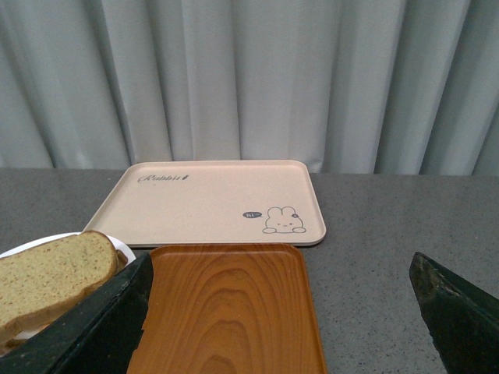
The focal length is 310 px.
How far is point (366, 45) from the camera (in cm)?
52.8
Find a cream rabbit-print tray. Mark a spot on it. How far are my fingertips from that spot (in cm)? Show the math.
Where the fingertips would meet: at (274, 260), depth ≈ 10.0 cm
Cream rabbit-print tray: at (177, 202), depth ≈ 56.0 cm
Forward = object depth - fingertip depth = 56.0 - 10.0 = 46.0 cm
Right of the fingertips ≈ -13.9 cm
Down from the fingertips ≈ -0.1 cm
Total distance = sqrt(forward^2 + right^2 + down^2) = sqrt(46.0^2 + (-13.9)^2 + (-0.1)^2) = 48.1 cm
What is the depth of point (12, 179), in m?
0.644
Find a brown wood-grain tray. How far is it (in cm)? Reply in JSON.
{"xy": [231, 305], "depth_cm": 36.9}
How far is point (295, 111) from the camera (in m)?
0.599
